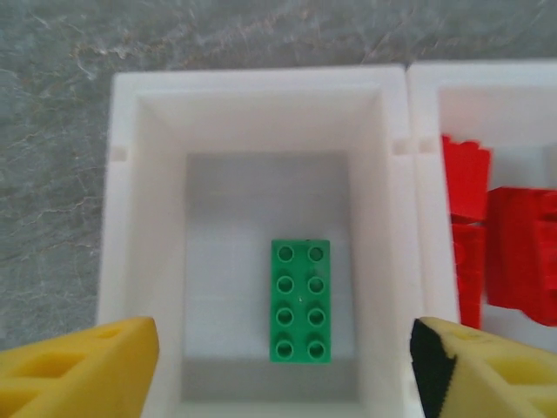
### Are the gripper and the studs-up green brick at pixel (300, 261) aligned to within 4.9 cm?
yes

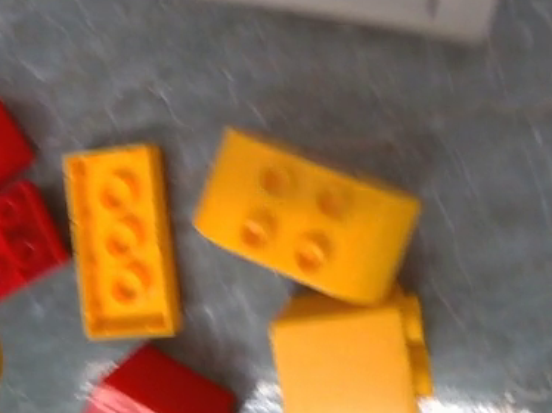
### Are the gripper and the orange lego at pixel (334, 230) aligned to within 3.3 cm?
yes

